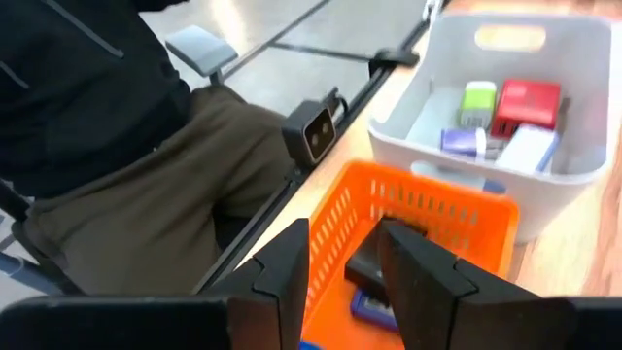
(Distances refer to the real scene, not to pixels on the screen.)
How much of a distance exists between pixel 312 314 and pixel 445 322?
0.544ft

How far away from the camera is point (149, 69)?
55.5 centimetres

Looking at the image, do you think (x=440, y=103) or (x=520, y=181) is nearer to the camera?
(x=520, y=181)

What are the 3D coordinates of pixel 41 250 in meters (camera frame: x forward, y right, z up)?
(0.528, -0.463, -0.128)

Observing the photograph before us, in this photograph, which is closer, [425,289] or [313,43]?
[425,289]

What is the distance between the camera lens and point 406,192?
213mm

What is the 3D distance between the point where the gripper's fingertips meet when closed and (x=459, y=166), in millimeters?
112

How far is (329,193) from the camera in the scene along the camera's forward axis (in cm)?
21.0

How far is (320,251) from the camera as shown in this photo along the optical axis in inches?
8.23

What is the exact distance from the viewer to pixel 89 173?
0.54m

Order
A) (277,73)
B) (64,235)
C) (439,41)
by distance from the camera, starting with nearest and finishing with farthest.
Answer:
(439,41) < (64,235) < (277,73)

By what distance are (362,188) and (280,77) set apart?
6.612 ft

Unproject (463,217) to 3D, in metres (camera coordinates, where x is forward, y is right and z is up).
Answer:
(0.201, 0.097, -0.027)

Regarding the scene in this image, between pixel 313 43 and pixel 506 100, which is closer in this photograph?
pixel 506 100

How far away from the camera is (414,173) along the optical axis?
21.0 cm

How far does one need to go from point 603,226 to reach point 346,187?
183 mm

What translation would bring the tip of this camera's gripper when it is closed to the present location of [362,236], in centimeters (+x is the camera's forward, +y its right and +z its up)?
(13.0, 2.7, -2.8)

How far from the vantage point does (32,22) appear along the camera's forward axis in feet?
1.37

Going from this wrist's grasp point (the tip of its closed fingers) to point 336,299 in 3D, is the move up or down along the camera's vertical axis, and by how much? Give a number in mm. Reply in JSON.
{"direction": "down", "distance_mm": 68}

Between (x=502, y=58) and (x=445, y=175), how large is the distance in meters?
0.17

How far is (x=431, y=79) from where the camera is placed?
0.33 m

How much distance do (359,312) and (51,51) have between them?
53.4 centimetres

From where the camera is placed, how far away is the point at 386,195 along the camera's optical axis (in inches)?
8.83

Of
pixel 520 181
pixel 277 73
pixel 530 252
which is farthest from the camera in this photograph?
pixel 277 73

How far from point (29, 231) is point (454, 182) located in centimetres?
65.8

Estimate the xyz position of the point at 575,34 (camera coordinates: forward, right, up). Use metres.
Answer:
(0.260, 0.220, 0.117)

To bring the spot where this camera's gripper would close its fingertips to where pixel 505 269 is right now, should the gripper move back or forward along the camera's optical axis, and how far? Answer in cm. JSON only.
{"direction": "forward", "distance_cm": 4.8}
